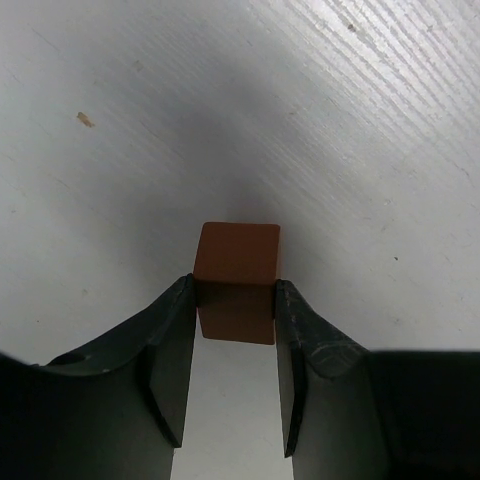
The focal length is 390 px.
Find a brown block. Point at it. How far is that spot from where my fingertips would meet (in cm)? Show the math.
Where the fingertips would meet: pixel (236, 288), depth ≈ 14.9 cm
Brown block: pixel (236, 269), depth ≈ 13.7 cm
Ahead = object depth - fingertip depth = 13.7 - 14.9 = -1.2 cm
Right of the fingertips ≈ 0.0 cm
Down from the fingertips ≈ -0.8 cm
Straight-line distance = sqrt(ahead^2 + right^2 + down^2) = sqrt((-1.2)^2 + 0.0^2 + (-0.8)^2) = 1.4 cm
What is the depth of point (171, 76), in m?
0.140
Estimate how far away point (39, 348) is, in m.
0.202
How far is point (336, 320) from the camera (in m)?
0.183
